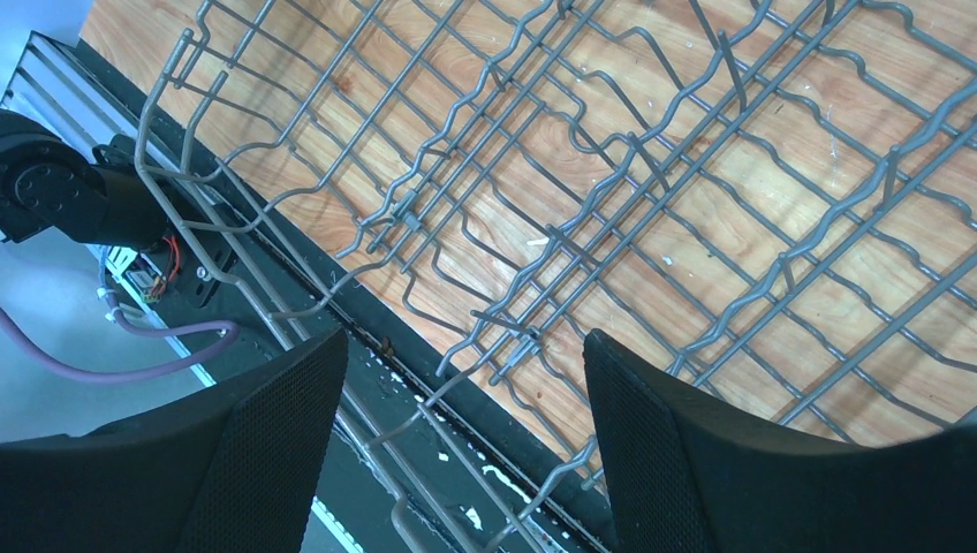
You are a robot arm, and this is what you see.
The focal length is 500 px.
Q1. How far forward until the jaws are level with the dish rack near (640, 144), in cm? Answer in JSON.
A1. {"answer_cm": 16.7}

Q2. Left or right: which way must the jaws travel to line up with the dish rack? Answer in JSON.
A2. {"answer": "right"}

